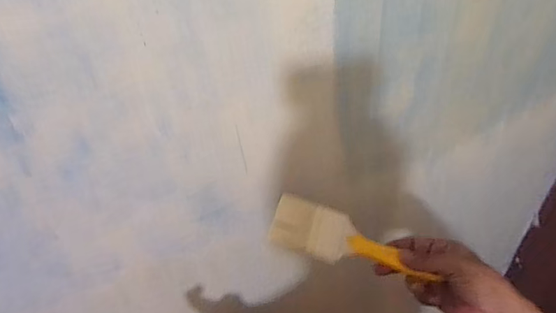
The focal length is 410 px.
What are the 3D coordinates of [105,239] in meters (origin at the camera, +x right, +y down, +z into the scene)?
(-0.230, 0.112, 0.547)

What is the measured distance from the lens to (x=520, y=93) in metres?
0.774

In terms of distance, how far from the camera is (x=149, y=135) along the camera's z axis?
487 millimetres

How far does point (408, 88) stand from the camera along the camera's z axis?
625mm

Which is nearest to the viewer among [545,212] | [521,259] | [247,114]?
[247,114]

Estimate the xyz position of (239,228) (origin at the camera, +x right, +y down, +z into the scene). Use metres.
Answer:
(-0.061, 0.116, 0.659)

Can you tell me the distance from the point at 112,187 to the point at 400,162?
1.619 ft

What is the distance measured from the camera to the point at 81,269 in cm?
55.6

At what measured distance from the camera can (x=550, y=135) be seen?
918 millimetres

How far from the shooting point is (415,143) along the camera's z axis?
732mm

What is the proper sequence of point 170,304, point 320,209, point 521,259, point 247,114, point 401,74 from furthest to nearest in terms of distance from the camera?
point 521,259, point 170,304, point 401,74, point 247,114, point 320,209

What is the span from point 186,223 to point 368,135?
1.038 ft

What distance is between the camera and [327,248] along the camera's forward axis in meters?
0.452

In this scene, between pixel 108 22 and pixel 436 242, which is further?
pixel 436 242

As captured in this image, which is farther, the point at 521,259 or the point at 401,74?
the point at 521,259

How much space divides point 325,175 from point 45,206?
0.403 metres

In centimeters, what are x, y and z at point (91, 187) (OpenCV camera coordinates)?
(-22.2, 3.7, 48.9)

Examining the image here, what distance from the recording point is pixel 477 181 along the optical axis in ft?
2.955

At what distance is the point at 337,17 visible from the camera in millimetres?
498

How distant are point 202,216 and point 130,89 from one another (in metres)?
0.234

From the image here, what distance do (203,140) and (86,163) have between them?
0.456 ft

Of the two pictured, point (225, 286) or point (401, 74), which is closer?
point (401, 74)

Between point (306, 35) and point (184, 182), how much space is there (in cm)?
24.9
